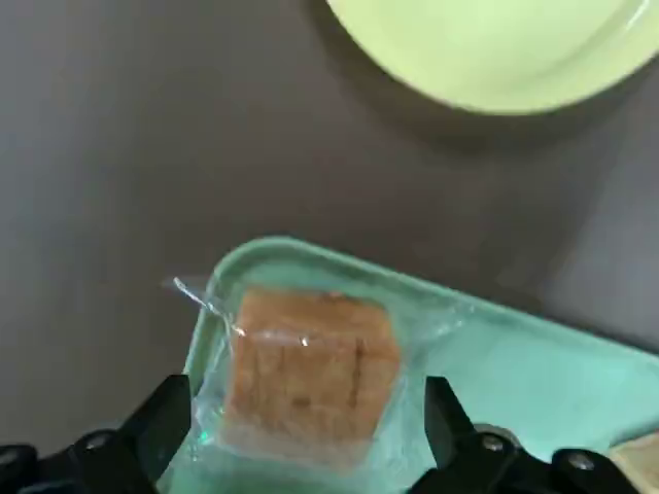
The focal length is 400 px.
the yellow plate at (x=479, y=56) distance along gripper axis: 4 centimetres.
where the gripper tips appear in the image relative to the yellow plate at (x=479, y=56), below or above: Below.
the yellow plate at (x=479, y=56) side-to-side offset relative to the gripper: Right by 7 centimetres.
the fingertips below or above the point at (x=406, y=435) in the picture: Above.
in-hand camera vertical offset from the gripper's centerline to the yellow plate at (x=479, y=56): Up by 13 centimetres.
